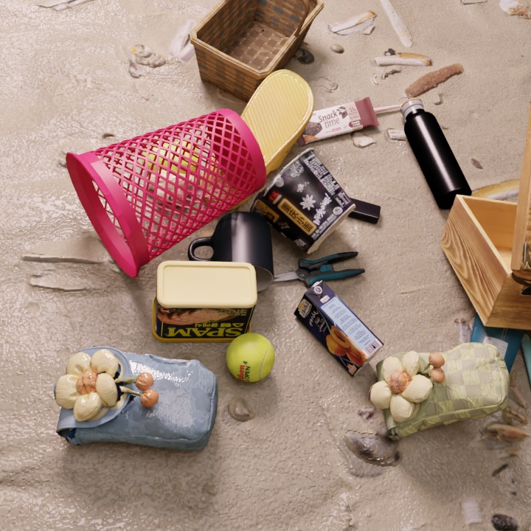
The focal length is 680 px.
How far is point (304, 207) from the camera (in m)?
0.97
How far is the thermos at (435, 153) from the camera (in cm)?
118.8
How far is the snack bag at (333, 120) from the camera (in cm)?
118.5
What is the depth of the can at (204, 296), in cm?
91.4
